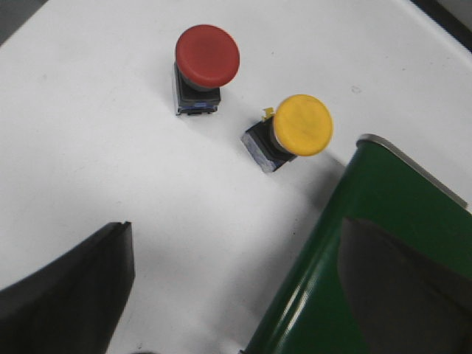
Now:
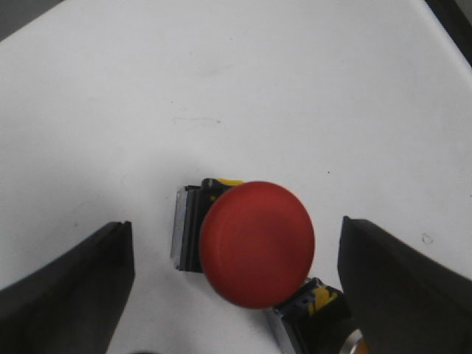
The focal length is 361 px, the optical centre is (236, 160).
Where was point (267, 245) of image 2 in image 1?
[211, 55]
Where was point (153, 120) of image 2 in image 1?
[145, 33]
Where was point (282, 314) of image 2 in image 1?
[249, 133]
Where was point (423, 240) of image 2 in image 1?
[353, 90]
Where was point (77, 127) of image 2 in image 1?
[100, 43]
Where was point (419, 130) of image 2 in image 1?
[338, 16]
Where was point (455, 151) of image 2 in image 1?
[370, 26]
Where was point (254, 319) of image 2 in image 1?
[237, 151]
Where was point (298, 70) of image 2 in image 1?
out of view
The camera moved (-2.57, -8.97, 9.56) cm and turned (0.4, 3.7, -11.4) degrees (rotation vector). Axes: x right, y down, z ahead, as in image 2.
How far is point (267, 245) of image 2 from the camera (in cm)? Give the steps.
In image 1: (211, 55)
Lens distortion: small
Corrected for the turn = (211, 55) rotated by (-0.4, -3.7, 11.4) degrees = (209, 52)
Disparity in y = 52 - 245 = -193 px
Pixels from centre = 52 - 160 = -108 px
Depth = (focal length × move down - pixels from centre × move ahead) / disparity = (361 × (-8.97) - (-108) × 9.56) / (-193) = (-3238.17 - (-1032.48)) / (-193) = -2205.69 / (-193) = 11.4 cm
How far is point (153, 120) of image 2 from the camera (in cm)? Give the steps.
In image 1: (145, 33)
Lens distortion: small
Corrected for the turn = (145, 33) rotated by (-0.4, -3.7, 11.4) degrees = (147, 16)
Disparity in y = 16 - 120 = -104 px
Pixels from centre = 16 - 160 = -144 px
Depth = (focal length × move down - pixels from centre × move ahead) / disparity = (361 × (-8.97) - (-144) × 9.56) / (-104) = (-3238.17 - (-1376.64)) / (-104) = -1861.53 / (-104) = 17.9 cm
